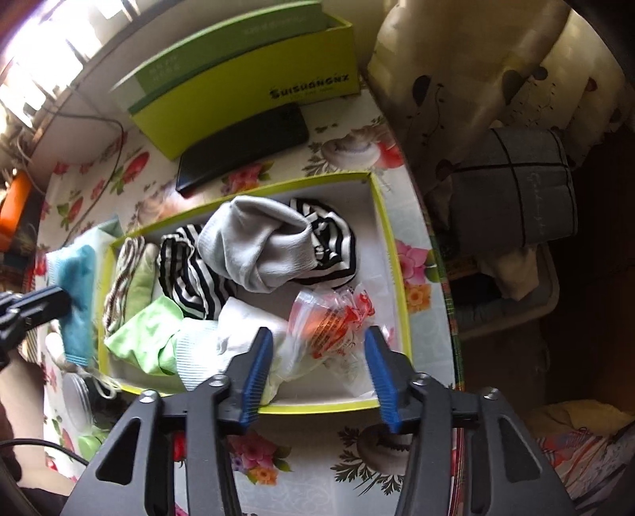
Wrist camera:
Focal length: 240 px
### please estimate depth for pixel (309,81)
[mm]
roughly 218 mm

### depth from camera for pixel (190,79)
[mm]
roughly 173 mm

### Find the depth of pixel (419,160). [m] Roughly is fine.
roughly 0.31 m

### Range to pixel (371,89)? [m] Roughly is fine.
roughly 0.25 m

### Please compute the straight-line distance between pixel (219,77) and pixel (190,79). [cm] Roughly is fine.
roughly 3 cm

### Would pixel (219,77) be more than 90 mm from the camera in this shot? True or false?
true

